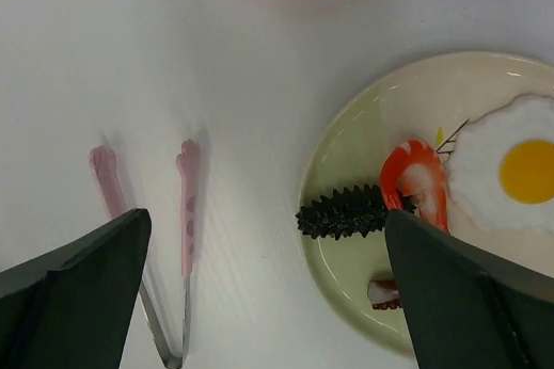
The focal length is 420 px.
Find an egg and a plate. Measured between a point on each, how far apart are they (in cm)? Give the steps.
Egg: at (526, 165), depth ≈ 26.1 cm
Plate: at (424, 99), depth ≈ 26.5 cm
Difference in the image plane ≈ 7.6 cm
Depth difference = 26.5 − 26.1 = 0.4 cm
Total distance = √(difference in the image plane² + depth difference²) = √(7.6² + 0.4²) = 7.6 cm
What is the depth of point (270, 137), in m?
0.284
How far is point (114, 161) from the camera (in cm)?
30.3
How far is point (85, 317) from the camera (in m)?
0.100
